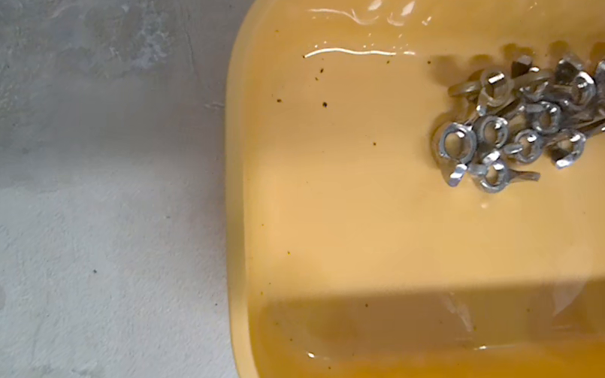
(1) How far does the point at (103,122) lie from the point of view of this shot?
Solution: 0.215 metres
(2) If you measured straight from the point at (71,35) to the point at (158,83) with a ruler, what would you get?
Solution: 0.038 metres
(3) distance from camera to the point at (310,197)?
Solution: 0.223 metres
